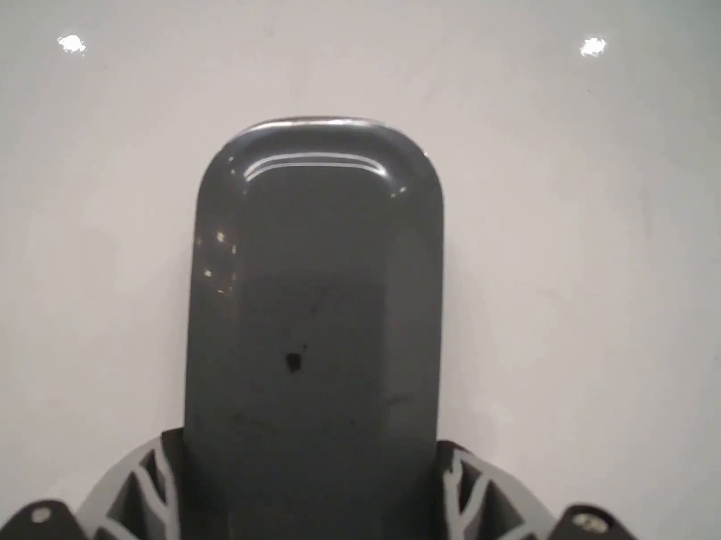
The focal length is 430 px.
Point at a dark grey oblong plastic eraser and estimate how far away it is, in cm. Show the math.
Position in the image: (319, 219)
Endpoints: (186, 371), (438, 383)
Span in the image = √((438 − 186)² + (383 − 371)²) = 252 px
Actual span ≈ 5.8 cm
Distance from the camera = focal length × actual span ÷ span in the image = 430 × 5.8 ÷ 252 = 9.9 cm
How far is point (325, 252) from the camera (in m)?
0.09
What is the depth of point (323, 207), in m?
0.09
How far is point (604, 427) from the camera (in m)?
0.11
